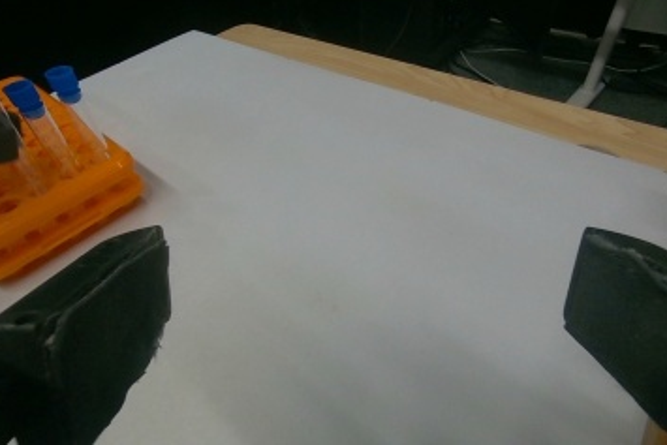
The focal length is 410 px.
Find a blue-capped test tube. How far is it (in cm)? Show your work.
Position in the image: (21, 92)
Endpoints: (15, 84), (76, 172)
Size in pixels = √((76 - 15)² + (172 - 84)²) = 107 px
Real size ≈ 6.6 cm
Distance from the camera = focal length · real size / size in pixels = 410 · 6.6 / 107 = 25.3 cm
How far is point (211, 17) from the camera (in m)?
1.271
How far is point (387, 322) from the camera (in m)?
0.240
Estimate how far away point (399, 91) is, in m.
0.428
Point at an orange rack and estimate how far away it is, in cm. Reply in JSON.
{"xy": [0, 224], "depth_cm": 25.8}
